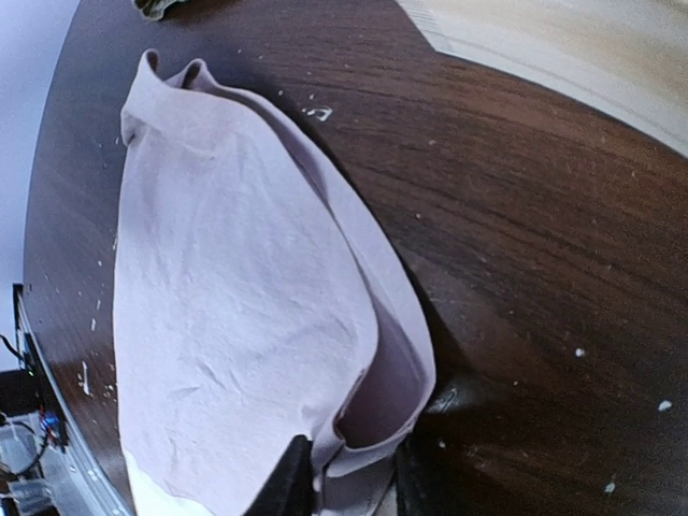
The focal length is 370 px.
Please tell me the depth of the surface at <463, 275> as seen from the camera. Answer in centimetres. A rough figure will do.
9 cm.
How far do you reckon the surface at <413, 407> is from the surface at <116, 137>? Answer in centimetres. A rough figure will do.
23 cm.
what depth is the surface at <297, 157> at
Answer in centimetres. A rough figure will do.
11 cm.
How far is the surface at <576, 116> from me, looking through this camera? Answer in centimetres. A rough figure will do.
7 cm.
